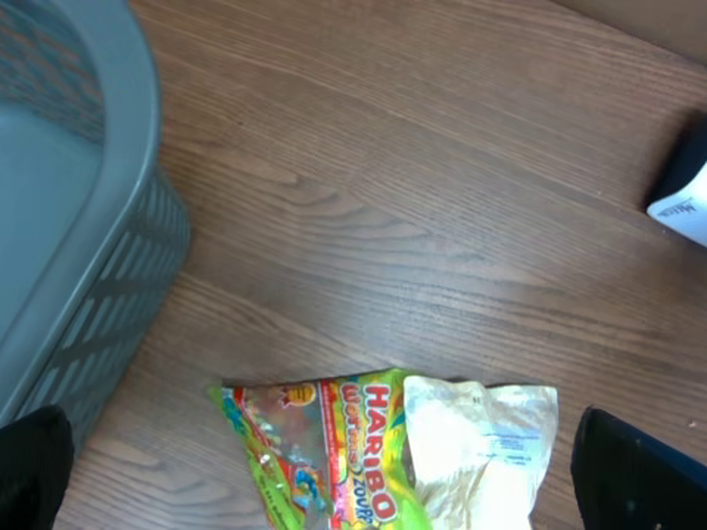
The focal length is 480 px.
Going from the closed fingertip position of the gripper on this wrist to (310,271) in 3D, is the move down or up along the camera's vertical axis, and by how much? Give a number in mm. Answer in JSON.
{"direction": "up", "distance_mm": 28}

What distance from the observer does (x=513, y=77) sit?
465mm

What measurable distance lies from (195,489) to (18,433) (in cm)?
38.9

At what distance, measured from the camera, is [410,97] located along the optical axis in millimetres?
455

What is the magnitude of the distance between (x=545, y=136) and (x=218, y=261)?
328 millimetres

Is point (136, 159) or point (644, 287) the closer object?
point (136, 159)

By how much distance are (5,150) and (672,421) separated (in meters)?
0.663

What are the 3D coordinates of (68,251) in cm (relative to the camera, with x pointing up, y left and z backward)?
(0.5, 9.5, -15.3)

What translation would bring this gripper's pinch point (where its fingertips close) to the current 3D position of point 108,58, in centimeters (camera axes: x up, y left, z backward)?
(10.3, 7.4, -5.9)

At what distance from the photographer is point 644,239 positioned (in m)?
0.465

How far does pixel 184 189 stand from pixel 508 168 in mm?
302

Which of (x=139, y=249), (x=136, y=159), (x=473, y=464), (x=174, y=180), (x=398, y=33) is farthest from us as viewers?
(x=398, y=33)

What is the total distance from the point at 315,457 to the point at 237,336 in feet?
0.410

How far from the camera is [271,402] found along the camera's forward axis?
0.399 meters

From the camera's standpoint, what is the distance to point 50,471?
0.084 metres

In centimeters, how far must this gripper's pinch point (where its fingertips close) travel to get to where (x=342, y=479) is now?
30.6

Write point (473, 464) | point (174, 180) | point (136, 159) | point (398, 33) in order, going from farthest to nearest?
1. point (398, 33)
2. point (174, 180)
3. point (473, 464)
4. point (136, 159)

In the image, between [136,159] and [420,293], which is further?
[420,293]

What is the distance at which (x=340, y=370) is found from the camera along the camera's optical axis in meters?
0.432

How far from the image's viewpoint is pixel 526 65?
467 millimetres

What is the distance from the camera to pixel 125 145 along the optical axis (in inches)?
6.11

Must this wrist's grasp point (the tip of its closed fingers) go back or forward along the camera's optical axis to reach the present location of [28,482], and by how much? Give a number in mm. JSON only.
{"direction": "back", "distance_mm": 17}

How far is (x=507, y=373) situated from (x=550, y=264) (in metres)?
0.108

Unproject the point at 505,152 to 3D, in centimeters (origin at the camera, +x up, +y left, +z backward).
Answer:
(10.6, -14.2, -46.0)

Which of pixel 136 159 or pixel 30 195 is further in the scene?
pixel 30 195

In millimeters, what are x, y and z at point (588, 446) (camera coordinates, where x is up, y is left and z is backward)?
(-32, -41, -87)

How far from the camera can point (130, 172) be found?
156 mm
